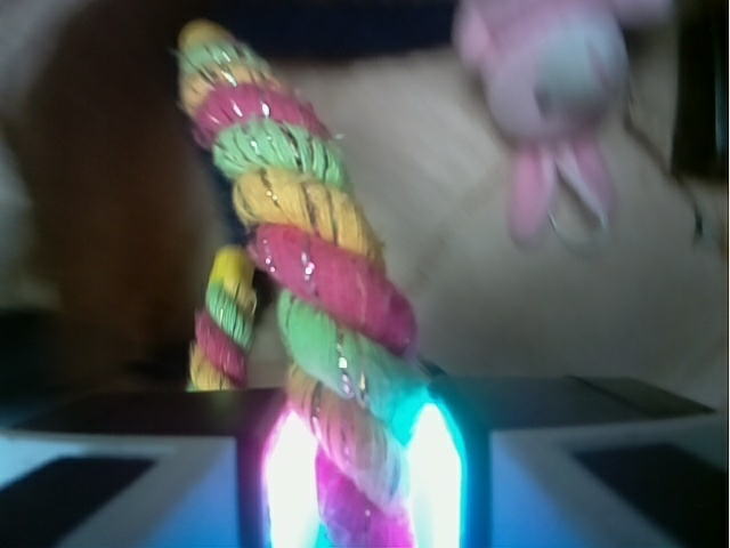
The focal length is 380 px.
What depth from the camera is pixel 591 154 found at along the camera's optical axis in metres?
0.117

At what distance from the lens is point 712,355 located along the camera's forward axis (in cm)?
11.5

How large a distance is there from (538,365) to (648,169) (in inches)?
2.97

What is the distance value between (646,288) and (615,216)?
2.7cm

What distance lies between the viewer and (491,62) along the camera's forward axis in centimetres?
10.7

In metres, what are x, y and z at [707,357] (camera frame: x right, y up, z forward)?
(0.123, -0.027, 0.115)

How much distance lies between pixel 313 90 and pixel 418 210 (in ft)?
0.209

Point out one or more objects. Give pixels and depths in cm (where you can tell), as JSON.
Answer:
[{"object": "multicolored rope", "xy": [313, 247]}, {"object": "pink soft toy", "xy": [546, 80], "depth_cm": 9.6}]

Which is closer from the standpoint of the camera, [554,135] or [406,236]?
[554,135]

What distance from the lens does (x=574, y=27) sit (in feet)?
0.284

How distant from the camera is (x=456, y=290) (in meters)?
0.140

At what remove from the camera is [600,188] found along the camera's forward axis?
11.9cm

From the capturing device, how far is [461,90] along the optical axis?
130mm

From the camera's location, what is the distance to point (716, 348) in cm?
11.4

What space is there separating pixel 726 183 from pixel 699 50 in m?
0.043

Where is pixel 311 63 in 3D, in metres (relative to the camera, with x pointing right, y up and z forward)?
(-0.014, 0.086, 0.146)

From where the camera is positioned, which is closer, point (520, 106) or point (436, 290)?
point (520, 106)
